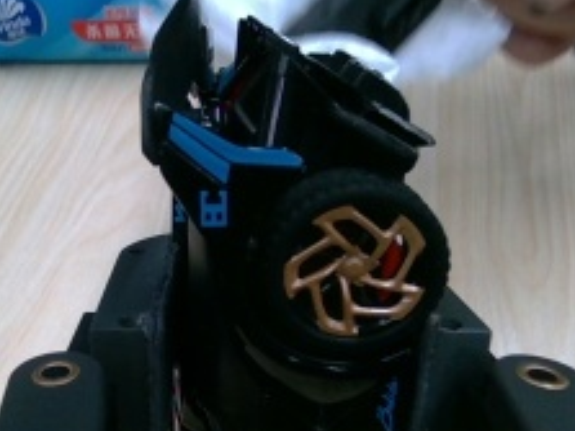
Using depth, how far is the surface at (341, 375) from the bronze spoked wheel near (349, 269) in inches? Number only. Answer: 0.6
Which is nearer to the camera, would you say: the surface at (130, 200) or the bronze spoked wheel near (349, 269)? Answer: bronze spoked wheel near (349, 269)
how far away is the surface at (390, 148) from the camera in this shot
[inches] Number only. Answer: 2.9
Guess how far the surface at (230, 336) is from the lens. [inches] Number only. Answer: 3.1
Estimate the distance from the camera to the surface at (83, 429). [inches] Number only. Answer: 2.2
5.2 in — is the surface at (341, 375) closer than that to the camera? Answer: yes
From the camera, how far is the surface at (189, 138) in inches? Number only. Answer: 2.9
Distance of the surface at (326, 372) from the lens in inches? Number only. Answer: 3.0
